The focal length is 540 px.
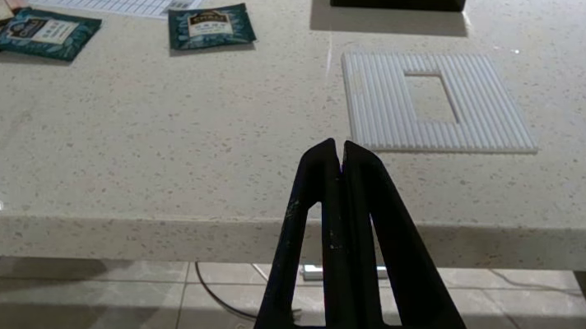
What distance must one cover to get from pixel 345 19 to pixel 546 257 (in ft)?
0.975

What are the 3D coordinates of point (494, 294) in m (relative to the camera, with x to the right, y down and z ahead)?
(0.490, 0.320, 1.300)

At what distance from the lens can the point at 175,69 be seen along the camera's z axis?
0.448 meters

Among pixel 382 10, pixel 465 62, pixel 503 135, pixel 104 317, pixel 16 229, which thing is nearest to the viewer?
pixel 16 229

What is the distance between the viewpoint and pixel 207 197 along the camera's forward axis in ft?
1.088

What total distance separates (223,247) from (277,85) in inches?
6.17

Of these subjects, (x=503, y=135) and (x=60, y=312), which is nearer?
(x=503, y=135)

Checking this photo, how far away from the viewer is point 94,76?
1.440ft

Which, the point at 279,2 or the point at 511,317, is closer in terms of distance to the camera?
the point at 279,2

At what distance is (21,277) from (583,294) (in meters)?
1.391

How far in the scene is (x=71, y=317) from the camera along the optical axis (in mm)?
1245

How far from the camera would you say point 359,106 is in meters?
0.409

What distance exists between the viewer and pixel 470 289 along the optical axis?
131.2 centimetres

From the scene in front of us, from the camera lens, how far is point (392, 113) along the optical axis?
0.403 metres

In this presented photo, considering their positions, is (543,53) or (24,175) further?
(543,53)

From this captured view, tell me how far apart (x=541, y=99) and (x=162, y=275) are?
109.9 centimetres

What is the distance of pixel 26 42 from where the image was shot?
460 millimetres

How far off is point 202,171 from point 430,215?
0.480 ft

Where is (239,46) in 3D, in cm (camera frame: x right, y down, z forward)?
(-4.7, -10.3, 48.0)

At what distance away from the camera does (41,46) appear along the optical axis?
456 mm

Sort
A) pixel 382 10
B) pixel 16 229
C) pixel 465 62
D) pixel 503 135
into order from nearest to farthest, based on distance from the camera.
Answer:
pixel 16 229
pixel 503 135
pixel 465 62
pixel 382 10

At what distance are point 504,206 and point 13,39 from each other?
41.1 cm

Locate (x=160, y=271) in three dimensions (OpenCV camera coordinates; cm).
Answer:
(-33.3, 27.0, 134.4)
